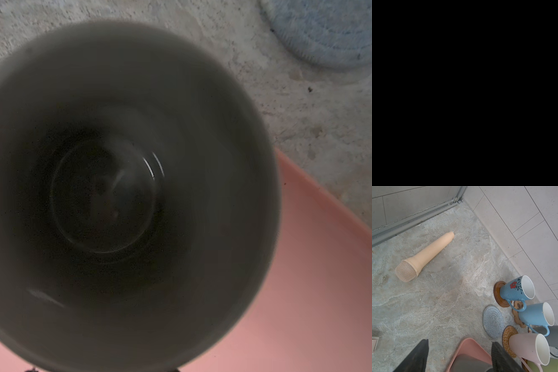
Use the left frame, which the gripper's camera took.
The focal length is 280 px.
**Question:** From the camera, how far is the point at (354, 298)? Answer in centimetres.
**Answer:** Around 22.2 cm

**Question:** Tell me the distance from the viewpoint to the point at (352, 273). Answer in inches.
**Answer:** Around 8.7 in

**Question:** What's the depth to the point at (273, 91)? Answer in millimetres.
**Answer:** Around 206 mm

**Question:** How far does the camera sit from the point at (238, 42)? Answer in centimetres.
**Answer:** Around 19.9 cm

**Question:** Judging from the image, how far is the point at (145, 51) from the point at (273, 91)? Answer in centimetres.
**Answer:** Around 15.0 cm

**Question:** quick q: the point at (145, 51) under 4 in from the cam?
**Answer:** Yes

